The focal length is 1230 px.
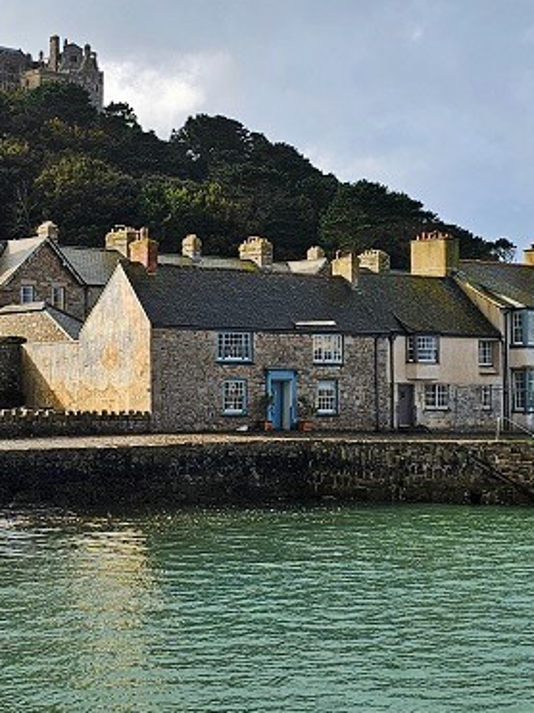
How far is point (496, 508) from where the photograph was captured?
31.9 meters

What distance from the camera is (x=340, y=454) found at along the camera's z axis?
33.4 metres

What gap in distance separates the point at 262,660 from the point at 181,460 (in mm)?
18641

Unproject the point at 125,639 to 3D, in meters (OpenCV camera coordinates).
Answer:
(-1.60, 3.19, 14.04)

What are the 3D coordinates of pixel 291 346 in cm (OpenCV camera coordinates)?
(81, -34, 4219)

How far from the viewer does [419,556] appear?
21.9 meters

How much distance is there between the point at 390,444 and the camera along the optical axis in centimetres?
3359

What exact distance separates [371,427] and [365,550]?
21.7 meters

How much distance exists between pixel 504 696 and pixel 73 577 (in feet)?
29.1

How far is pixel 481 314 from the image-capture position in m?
47.2

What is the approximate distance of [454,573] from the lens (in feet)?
64.6

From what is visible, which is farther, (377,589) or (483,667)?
(377,589)

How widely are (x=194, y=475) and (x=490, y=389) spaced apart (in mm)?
18243

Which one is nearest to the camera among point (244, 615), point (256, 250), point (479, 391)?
point (244, 615)

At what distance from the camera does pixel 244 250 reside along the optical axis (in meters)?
60.8

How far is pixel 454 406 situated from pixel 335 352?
548 cm

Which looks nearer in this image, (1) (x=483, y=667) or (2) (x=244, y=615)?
(1) (x=483, y=667)

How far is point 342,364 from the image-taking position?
43255 mm

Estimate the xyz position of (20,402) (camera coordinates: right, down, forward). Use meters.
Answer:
(-8.92, 1.66, 44.29)

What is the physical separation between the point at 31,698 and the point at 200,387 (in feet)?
95.4

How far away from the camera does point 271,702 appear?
11164mm

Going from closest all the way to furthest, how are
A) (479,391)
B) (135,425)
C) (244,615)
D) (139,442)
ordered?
1. (244,615)
2. (139,442)
3. (135,425)
4. (479,391)

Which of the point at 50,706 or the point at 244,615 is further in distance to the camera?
the point at 244,615
